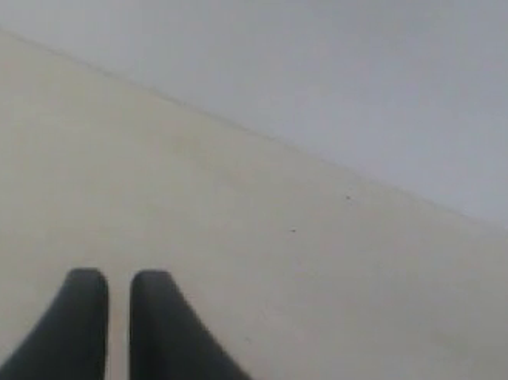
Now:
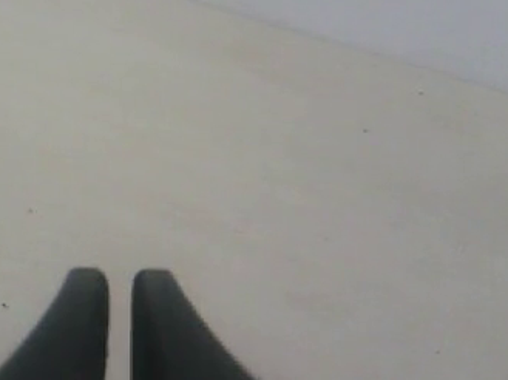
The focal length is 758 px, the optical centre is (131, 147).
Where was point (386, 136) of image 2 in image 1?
[313, 236]
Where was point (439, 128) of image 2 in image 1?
[362, 231]
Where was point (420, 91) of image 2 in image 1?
[348, 193]
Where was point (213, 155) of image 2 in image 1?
[147, 243]
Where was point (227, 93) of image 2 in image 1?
[166, 181]
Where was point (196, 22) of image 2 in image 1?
[142, 108]
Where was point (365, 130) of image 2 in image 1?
[293, 228]
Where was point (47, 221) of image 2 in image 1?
out of view
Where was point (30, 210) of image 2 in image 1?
out of view
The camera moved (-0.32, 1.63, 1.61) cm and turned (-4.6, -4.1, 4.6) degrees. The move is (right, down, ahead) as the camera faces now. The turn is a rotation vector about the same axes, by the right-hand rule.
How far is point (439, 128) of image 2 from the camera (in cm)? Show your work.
Same point in image 1: (362, 231)
Lens distortion: small
With the camera's turn undone = (362, 231) rotated by (4.6, 4.1, -4.6) degrees = (425, 150)
Parallax in y = 150 - 128 = 22 px
Pixels from centre = 150 - 147 = 3 px
Depth = (focal length × move down - pixels from centre × move ahead) / parallax = (758 × 1.63 - 3 × 1.61) / 22 = (1235.54 - 4.83) / 22 = 1230.71 / 22 = 55.9 cm
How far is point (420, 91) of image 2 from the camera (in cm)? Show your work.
Same point in image 1: (348, 193)
Lens distortion: small
With the camera's turn undone = (348, 193) rotated by (4.6, 4.1, -4.6) degrees = (408, 112)
Parallax in y = 112 - 91 = 21 px
Pixels from centre = 112 - 147 = -35 px
Depth = (focal length × move down - pixels from centre × move ahead) / parallax = (758 × 1.63 - (-35) × 1.61) / 21 = (1235.54 - (-56.35)) / 21 = 1291.89 / 21 = 61.5 cm
